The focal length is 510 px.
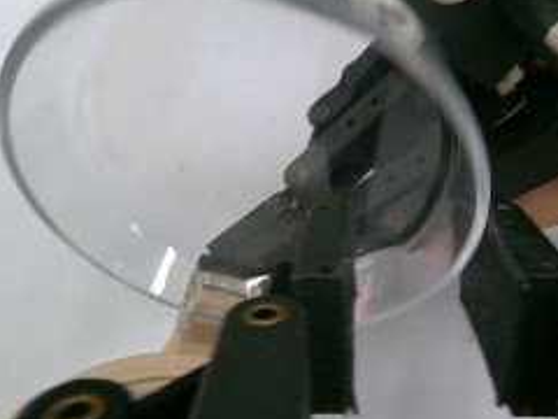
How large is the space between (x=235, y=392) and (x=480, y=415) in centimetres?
21.1

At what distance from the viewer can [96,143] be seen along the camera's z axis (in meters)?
0.096

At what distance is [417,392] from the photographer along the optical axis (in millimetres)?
226

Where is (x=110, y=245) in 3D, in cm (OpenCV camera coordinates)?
(-3.3, 0.7, 10.7)

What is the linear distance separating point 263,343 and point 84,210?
0.052 metres

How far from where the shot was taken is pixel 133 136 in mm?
99

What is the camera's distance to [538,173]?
13.0cm

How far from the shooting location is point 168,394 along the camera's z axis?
6.7cm

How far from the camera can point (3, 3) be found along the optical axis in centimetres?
29.6

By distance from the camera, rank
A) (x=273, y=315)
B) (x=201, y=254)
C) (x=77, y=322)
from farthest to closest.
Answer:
(x=77, y=322) > (x=201, y=254) > (x=273, y=315)

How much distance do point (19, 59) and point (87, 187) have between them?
0.027m

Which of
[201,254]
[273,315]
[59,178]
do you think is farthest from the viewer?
[201,254]

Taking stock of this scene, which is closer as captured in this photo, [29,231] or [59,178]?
[59,178]

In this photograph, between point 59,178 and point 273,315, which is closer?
point 273,315

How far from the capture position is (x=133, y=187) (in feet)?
0.346

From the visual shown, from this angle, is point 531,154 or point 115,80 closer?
point 115,80

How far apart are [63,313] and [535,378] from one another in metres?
0.191

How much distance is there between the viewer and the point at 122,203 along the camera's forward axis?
0.106 metres

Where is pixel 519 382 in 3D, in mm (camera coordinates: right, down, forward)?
(39, 28, 77)

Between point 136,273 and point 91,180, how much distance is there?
0.073 feet

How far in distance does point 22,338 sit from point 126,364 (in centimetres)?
11.1

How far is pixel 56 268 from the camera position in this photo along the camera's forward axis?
0.227 meters

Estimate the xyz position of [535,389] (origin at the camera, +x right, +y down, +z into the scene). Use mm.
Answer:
(42, 30, 76)
